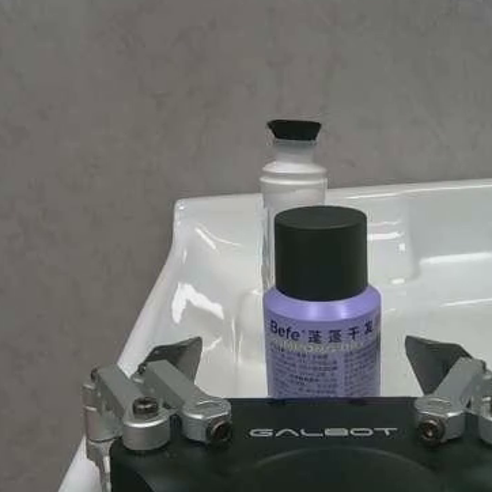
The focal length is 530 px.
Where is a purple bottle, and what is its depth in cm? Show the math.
Position in the image: (322, 309)
Edge pixels: (264, 301), (379, 301)
Size in pixels = 379 - 264 = 115 px
Physical size: about 4.2 cm
Depth = focal length * physical size / size in pixels = 530 * 4.2 / 115 = 19.4 cm
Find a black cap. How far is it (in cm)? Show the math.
Position in the image: (320, 238)
Edge pixels: (275, 252), (366, 252)
Size in pixels = 366 - 275 = 91 px
Physical size: about 3.2 cm
Depth = focal length * physical size / size in pixels = 530 * 3.2 / 91 = 18.6 cm
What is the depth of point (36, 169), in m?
0.495
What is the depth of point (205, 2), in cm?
46.7
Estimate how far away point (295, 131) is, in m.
0.304
